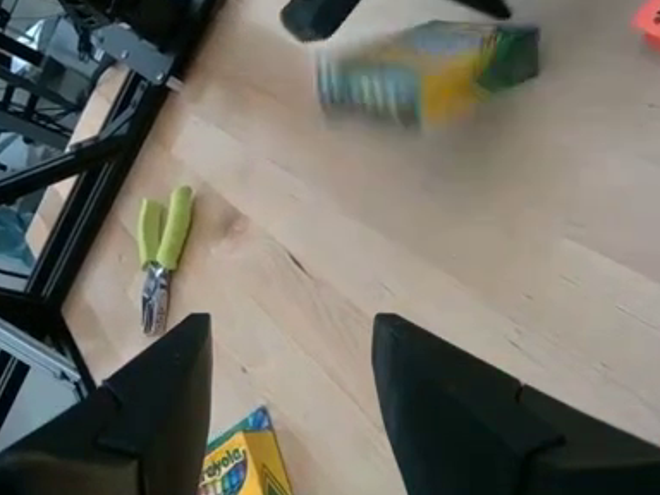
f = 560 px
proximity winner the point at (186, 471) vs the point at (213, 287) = the point at (186, 471)
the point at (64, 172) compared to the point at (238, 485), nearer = the point at (238, 485)
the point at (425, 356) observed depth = 89 mm
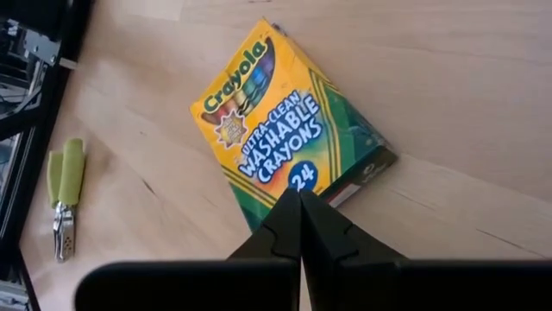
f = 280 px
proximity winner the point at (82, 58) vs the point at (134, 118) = the point at (134, 118)
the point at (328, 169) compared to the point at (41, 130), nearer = the point at (328, 169)
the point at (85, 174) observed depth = 320 mm
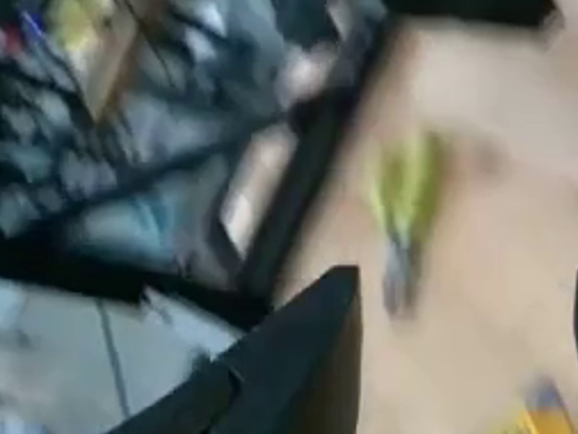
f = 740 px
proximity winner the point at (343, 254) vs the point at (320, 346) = the point at (320, 346)
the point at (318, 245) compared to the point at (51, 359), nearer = the point at (318, 245)
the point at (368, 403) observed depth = 531 mm
